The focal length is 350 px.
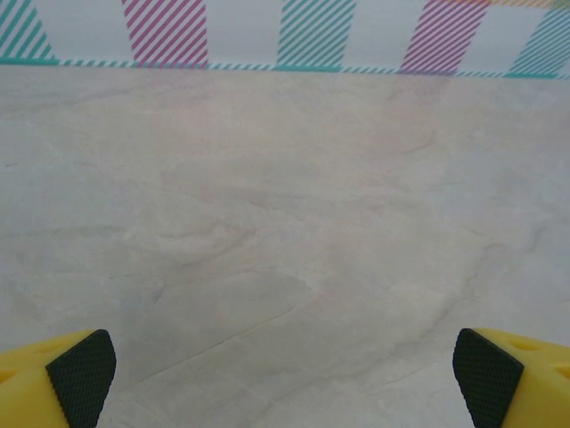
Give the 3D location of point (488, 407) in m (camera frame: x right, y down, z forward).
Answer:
(0.048, 0.044, 0.079)

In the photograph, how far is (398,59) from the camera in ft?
1.524

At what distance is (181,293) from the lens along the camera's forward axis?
0.231 m

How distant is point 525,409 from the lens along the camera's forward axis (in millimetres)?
67

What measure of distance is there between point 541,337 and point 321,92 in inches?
12.12

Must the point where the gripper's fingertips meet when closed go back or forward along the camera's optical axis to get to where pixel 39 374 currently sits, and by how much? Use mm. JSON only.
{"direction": "back", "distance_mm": 26}

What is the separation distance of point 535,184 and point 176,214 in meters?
0.343

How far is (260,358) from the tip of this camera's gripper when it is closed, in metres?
0.130

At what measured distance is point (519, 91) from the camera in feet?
1.511

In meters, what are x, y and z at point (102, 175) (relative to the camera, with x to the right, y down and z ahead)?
(-0.147, -0.033, 0.288)

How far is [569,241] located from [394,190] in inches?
6.10

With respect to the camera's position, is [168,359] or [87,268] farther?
[87,268]

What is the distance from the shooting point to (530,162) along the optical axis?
1.196ft

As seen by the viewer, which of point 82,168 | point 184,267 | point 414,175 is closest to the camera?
point 184,267

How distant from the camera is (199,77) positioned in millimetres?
393

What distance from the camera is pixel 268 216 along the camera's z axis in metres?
0.281

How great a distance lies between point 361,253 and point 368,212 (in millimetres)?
43

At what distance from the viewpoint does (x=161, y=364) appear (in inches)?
7.97

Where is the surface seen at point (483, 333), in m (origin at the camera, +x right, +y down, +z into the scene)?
(0.048, 0.028, 0.082)

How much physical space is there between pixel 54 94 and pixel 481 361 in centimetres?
41.2

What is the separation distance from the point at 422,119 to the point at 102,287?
1.177 feet

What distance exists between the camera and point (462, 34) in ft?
1.479

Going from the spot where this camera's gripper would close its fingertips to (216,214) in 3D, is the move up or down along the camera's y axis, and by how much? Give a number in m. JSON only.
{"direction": "up", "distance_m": 0.036}

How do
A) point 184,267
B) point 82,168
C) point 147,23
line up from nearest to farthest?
point 184,267
point 82,168
point 147,23

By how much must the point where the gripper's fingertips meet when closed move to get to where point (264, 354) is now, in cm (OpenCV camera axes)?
(-1.0, 5.0, 12.0)

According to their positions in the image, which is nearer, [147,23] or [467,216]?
[467,216]

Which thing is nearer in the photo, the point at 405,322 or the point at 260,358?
the point at 260,358
